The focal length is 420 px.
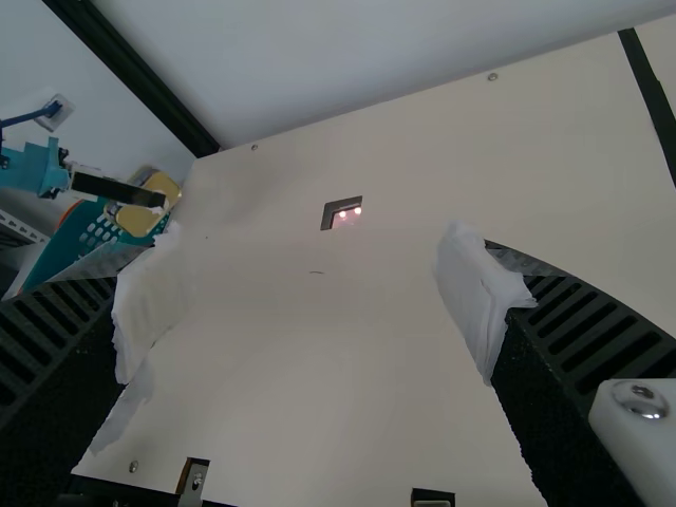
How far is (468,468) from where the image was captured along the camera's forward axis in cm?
36.7

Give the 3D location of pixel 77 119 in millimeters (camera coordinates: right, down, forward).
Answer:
(-560, -285, 880)

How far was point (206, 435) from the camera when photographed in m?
0.504

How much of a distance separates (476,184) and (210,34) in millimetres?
498

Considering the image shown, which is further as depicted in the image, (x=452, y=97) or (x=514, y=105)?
(x=452, y=97)

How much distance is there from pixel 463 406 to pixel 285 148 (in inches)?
20.55

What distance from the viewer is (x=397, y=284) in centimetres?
49.5

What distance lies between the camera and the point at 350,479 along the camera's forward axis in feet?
1.332

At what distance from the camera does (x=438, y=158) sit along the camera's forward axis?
1.850 ft

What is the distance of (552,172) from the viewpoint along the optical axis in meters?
0.478

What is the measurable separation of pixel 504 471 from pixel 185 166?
2.861 ft

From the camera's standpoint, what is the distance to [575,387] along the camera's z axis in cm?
6.8

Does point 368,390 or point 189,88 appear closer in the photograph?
point 368,390

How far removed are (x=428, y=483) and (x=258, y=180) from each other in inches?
21.05

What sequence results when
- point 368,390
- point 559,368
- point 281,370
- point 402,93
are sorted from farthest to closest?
point 402,93 → point 281,370 → point 368,390 → point 559,368

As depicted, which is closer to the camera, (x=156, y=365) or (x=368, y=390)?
(x=368, y=390)

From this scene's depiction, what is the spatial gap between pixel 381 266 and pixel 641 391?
45.8 centimetres

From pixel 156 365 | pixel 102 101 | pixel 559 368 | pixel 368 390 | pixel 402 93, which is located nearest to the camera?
pixel 559 368

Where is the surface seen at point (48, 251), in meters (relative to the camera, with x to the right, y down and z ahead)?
(-0.602, -0.002, 0.851)

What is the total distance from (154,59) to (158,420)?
60.6 cm

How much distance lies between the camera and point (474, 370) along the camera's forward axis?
1.334 ft

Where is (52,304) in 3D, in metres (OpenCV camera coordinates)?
(-0.058, 0.010, 0.082)

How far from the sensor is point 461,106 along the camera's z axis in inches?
23.45
